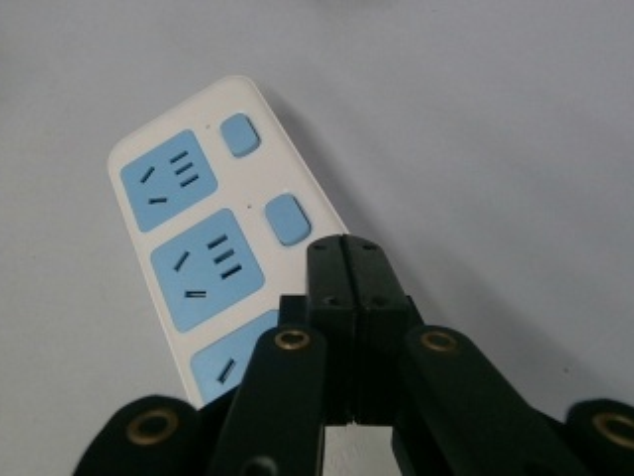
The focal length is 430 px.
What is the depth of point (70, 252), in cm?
20.3
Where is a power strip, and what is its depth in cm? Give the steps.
Pixel: (224, 205)
Edge pixels: (147, 282), (313, 178)
Size in pixels = sqrt((313 - 147)^2 + (282 - 178)^2) = 196 px
Physical size: about 6.9 cm
Depth = focal length * physical size / size in pixels = 430 * 6.9 / 196 = 15.1 cm
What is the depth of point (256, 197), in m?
0.15
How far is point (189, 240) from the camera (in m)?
0.15
